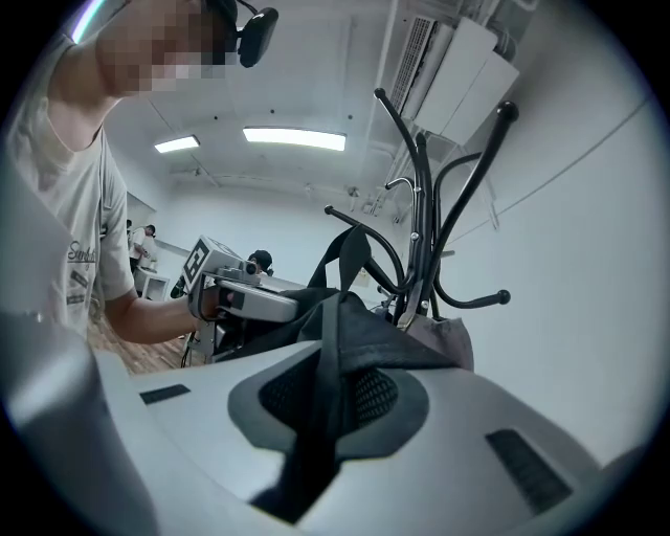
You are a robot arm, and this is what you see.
The photo places the surface at (209,210) at a depth of 2.62 meters.
The range from the camera to the surface at (206,230) is 2.53 meters.
The surface at (419,318) is at a depth of 0.18 meters.
The estimated depth of the surface at (245,275) from the camera is 0.21 meters.
Comparing the surface at (382,201) with the surface at (324,155), the object at greater depth is the surface at (382,201).
The surface at (384,182) lies at roughly 2.11 meters from the camera.
Measured point to point, the surface at (206,230) and the surface at (384,182) are 3.29 meters apart.
